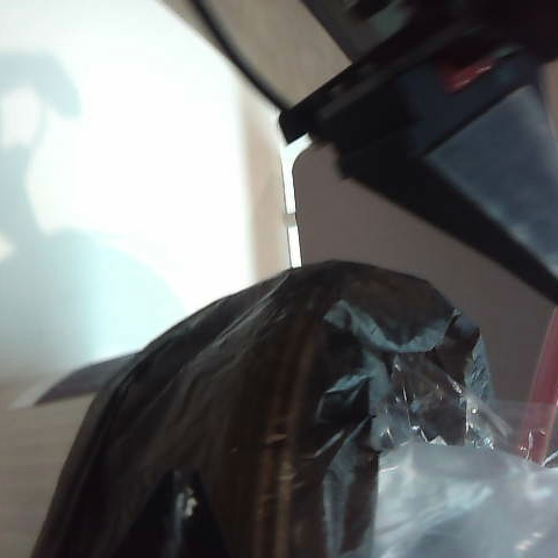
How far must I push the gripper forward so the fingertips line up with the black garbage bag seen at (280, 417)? 4.4 cm along the approach axis.
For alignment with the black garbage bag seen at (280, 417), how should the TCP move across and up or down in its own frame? It's 2.3 cm to the right and 2.9 cm down in the gripper's frame.
